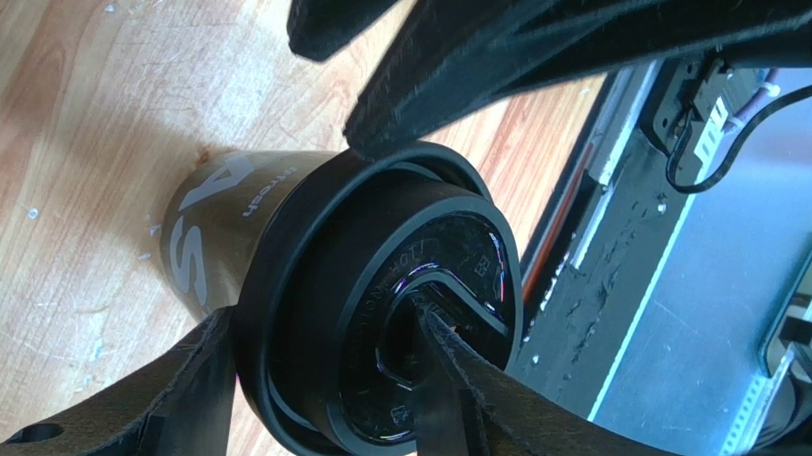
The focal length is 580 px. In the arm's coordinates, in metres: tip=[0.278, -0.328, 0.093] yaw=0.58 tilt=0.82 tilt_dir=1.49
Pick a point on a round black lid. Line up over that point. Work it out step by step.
Round black lid: at (337, 330)
Going straight down, the gripper lands at: (322, 328)
Offset right in the image ≈ -0.012 m (measured in the arm's xy plane; from this camera angle, the point appears right of the landing spot)
Offset up in the image ≈ 0.011 m
Image right, in the arm's axes = (cos(yaw), sin(yaw)) = (cos(0.58), sin(0.58)) = (0.836, 0.548)
Image up, in the arm's axes = (-sin(yaw), cos(yaw)) = (-0.548, 0.836)
Move = offset right * image right + offset up * image up = -0.012 * (0.836, 0.548) + 0.011 * (-0.548, 0.836) = (-0.016, 0.003) m
New position = tip + move = (0.278, -0.328) + (-0.016, 0.003) = (0.262, -0.325) m
Distance to move = sqrt((-0.016)^2 + 0.003^2) = 0.016 m
Already lined up (within 0.02 m)? 0.016 < 0.02, so yes
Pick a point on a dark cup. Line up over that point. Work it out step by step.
Dark cup: at (217, 215)
Going straight down, the gripper lands at: (322, 328)
Offset right in the image ≈ -0.012 m
Offset up in the image ≈ 0.025 m
Image right, in the arm's axes = (cos(yaw), sin(yaw)) = (cos(0.58), sin(0.58)) = (0.836, 0.548)
Image up, in the arm's axes = (-sin(yaw), cos(yaw)) = (-0.548, 0.836)
Move = offset right * image right + offset up * image up = -0.012 * (0.836, 0.548) + 0.025 * (-0.548, 0.836) = (-0.024, 0.014) m
New position = tip + move = (0.278, -0.328) + (-0.024, 0.014) = (0.254, -0.314) m
Distance to move = sqrt((-0.024)^2 + 0.014^2) = 0.028 m
Already lined up (within 0.02 m)? 0.028 >= 0.02, so no
